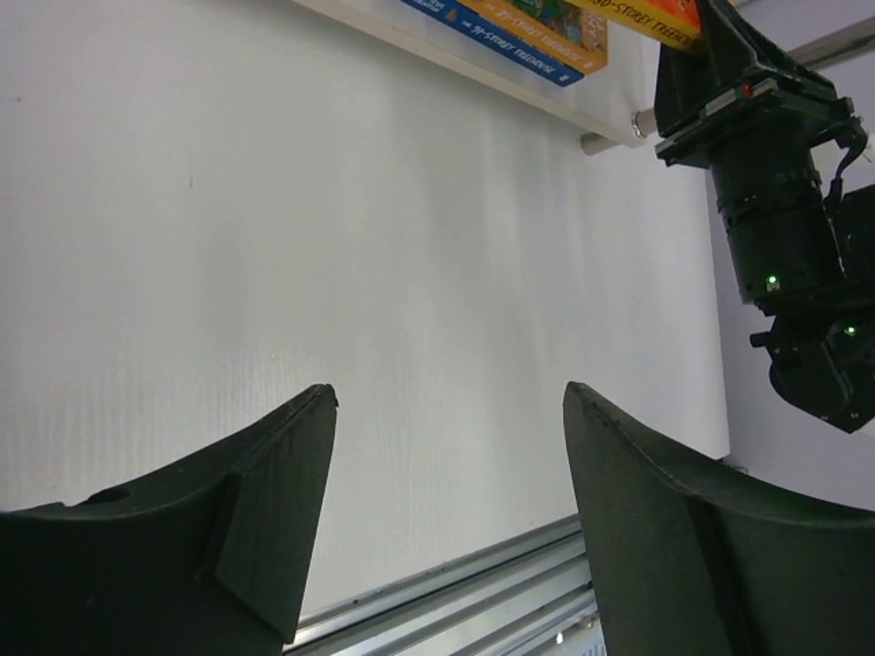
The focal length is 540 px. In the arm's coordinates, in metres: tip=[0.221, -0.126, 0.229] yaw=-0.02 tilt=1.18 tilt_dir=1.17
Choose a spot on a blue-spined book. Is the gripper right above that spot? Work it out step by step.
Blue-spined book: pixel (517, 48)
Where the gripper would land: (204, 409)
Gap right in the picture ≈ 0.183 m
Gap up in the picture ≈ 0.274 m
Picture right, in the arm's axes = (cos(yaw), sin(yaw)) = (cos(-0.02), sin(-0.02)) = (1.000, -0.020)
Picture up, in the arm's axes = (-sin(yaw), cos(yaw)) = (0.020, 1.000)
Move = gap right × picture right + gap up × picture up = 0.183 × (1.000, -0.020) + 0.274 × (0.020, 1.000) = (0.188, 0.270) m
Goal = tip + move = (0.221, -0.126) + (0.188, 0.270) = (0.409, 0.144) m
Distance to move = √(0.188² + 0.270²) = 0.329 m
Lined up (within 0.02 m)? 0.329 ≥ 0.02, so no
